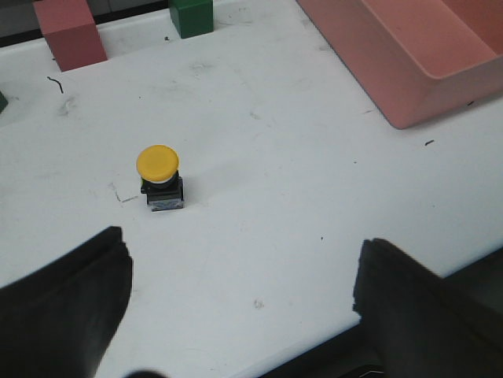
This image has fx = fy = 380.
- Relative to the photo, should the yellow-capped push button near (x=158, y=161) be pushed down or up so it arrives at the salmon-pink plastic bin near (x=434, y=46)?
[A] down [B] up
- B
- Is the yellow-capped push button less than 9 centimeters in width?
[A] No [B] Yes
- B
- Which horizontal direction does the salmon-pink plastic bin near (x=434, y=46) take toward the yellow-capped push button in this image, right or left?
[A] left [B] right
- A
